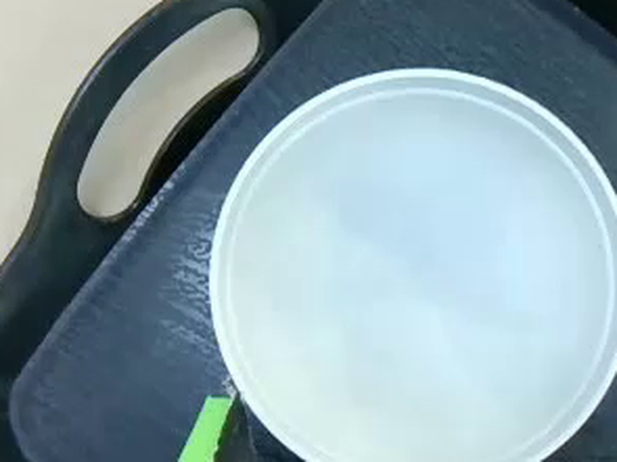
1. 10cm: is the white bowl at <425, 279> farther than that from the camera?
Yep.
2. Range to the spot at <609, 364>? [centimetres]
18.9cm.
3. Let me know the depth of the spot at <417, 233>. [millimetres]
242mm.
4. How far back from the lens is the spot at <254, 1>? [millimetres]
246mm.
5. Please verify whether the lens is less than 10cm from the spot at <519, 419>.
Nope.
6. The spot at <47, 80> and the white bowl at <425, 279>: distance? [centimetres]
15.4cm.
